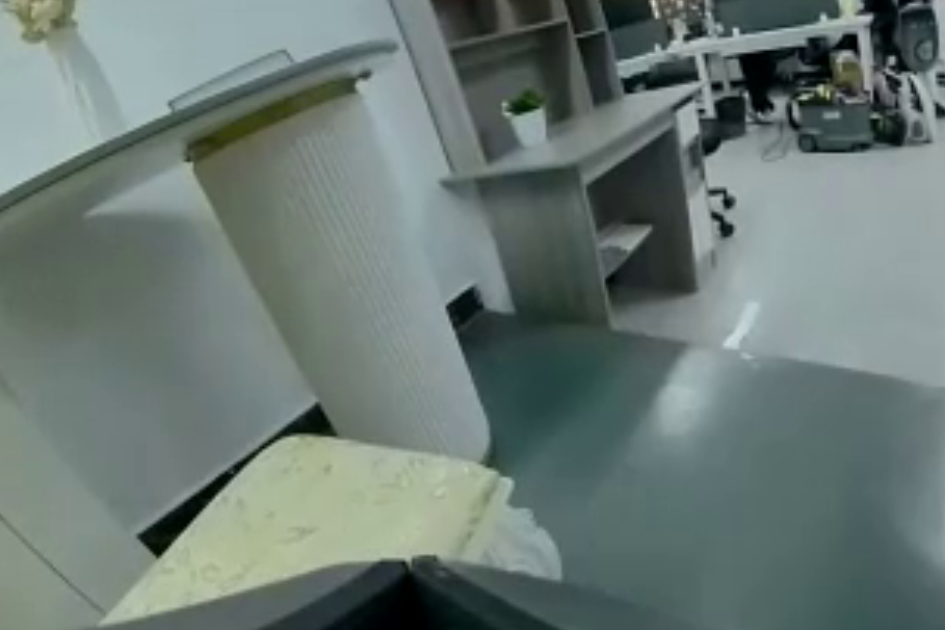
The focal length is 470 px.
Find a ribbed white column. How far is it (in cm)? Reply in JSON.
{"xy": [304, 194], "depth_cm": 61.1}
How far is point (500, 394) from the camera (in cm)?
109.2
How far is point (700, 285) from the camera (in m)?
1.641
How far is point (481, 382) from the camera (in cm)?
116.9
